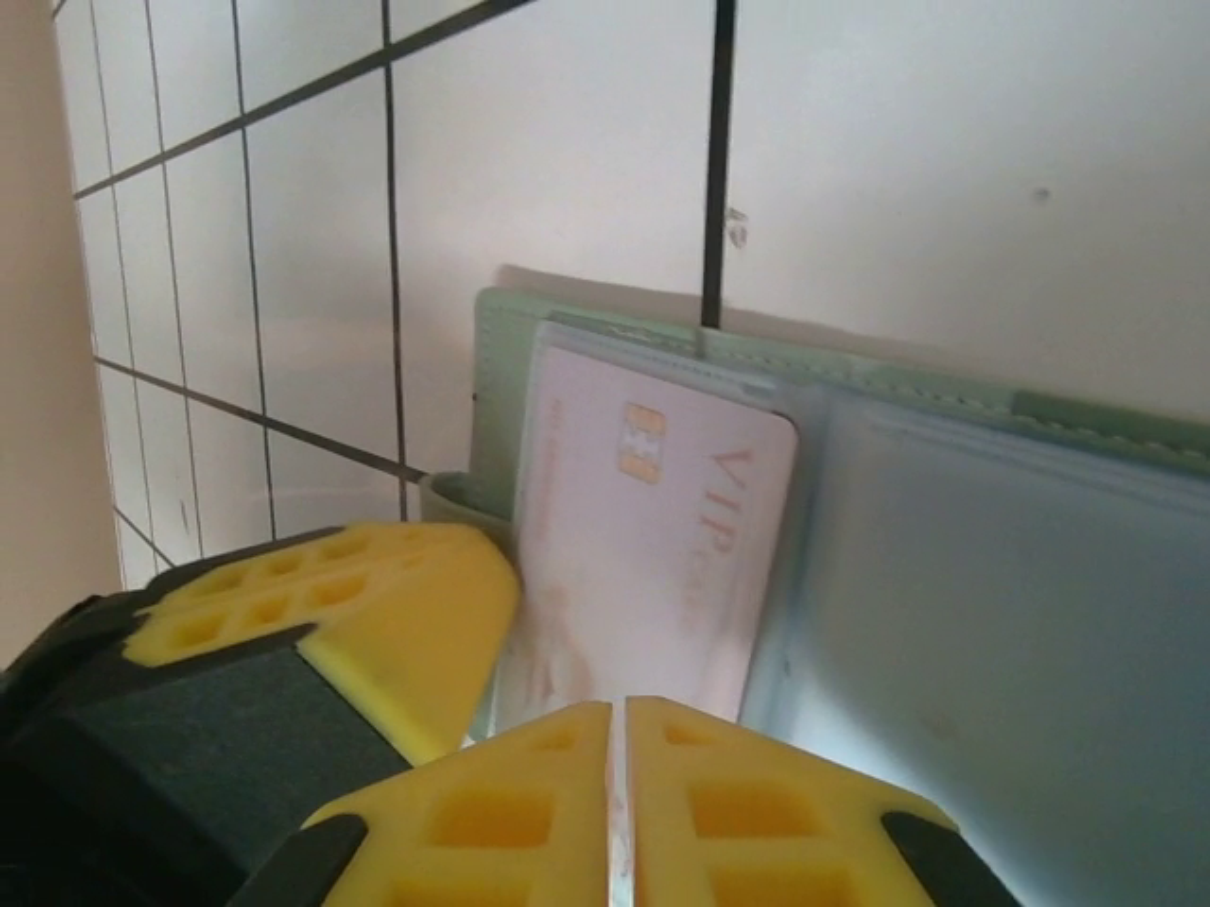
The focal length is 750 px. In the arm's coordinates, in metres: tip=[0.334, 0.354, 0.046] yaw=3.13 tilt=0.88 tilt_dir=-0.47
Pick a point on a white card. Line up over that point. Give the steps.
White card: at (651, 530)
Where the gripper would land: (741, 681)
Gap right in the image: about -0.017 m
Gap up in the image: about 0.020 m
Image right, in the arm's axes = (cos(yaw), sin(yaw)) = (cos(3.13), sin(3.13)) = (-1.000, 0.012)
Image up, in the arm's axes = (-sin(yaw), cos(yaw)) = (-0.012, -1.000)
Move = gap right * image right + gap up * image up = -0.017 * (-1.000, 0.012) + 0.020 * (-0.012, -1.000) = (0.017, -0.020) m
Target = tip + move = (0.334, 0.354) + (0.017, -0.020) = (0.351, 0.334) m
Length of the move = sqrt(0.017^2 + (-0.020)^2) = 0.026 m
Already lined up (within 0.02 m)? 0.026 >= 0.02, so no
